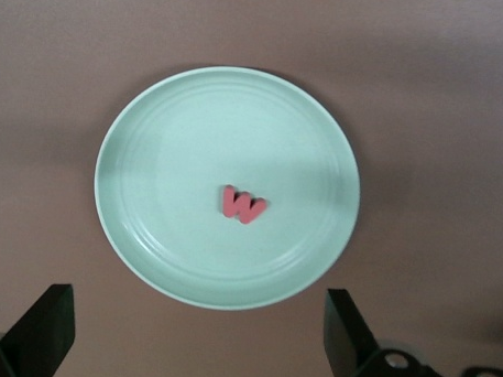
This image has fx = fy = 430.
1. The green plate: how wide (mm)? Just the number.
198
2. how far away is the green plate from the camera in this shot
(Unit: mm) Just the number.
328
